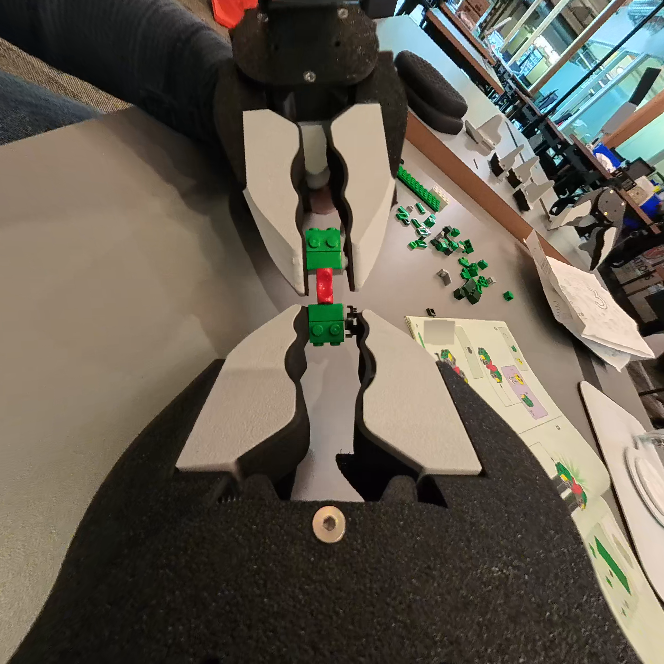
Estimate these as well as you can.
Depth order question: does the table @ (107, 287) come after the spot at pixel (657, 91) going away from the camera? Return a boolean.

False

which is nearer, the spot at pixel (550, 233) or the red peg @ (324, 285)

The red peg @ (324, 285)

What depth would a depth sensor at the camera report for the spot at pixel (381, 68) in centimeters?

About 14.1 cm

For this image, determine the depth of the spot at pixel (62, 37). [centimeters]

About 17.5 cm

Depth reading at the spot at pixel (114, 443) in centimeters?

About 10.9 cm

